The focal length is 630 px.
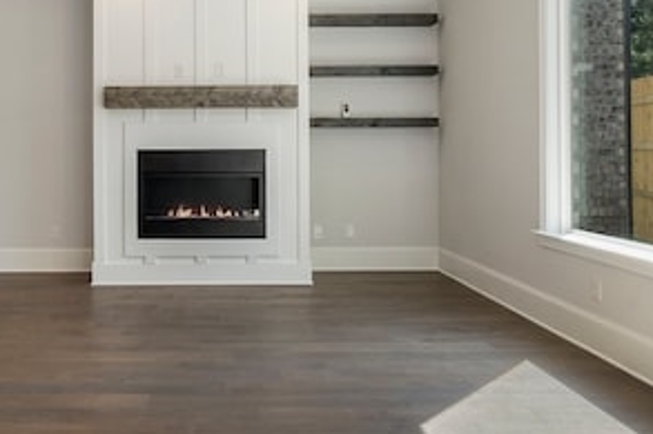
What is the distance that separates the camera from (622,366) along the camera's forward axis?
362 cm

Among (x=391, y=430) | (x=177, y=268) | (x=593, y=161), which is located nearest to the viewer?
(x=391, y=430)

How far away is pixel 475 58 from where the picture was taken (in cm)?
516

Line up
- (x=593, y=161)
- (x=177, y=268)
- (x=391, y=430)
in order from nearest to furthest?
1. (x=391, y=430)
2. (x=593, y=161)
3. (x=177, y=268)

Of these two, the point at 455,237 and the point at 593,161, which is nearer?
the point at 593,161

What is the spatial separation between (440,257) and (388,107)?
1.41 metres

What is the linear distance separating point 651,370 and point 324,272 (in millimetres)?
2874

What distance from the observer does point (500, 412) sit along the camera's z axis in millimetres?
2985

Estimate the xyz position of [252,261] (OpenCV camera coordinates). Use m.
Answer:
(-0.64, 0.36, 5.31)

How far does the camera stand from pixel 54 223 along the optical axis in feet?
18.1

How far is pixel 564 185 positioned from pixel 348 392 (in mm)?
2079

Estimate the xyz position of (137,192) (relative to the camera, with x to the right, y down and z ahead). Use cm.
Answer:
(-158, -20, 510)

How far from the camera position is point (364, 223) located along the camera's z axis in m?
5.96

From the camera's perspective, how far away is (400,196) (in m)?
5.99

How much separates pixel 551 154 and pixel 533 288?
2.88ft

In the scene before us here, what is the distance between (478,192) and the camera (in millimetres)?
5278

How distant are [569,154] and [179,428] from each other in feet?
9.67

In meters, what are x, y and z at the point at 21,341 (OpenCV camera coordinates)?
(-1.78, 0.73, 3.56)

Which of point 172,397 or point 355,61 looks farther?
point 355,61

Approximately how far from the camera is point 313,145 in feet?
19.0

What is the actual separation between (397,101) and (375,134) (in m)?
0.36

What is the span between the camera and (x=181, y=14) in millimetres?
4979

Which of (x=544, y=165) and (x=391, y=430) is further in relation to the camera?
(x=544, y=165)
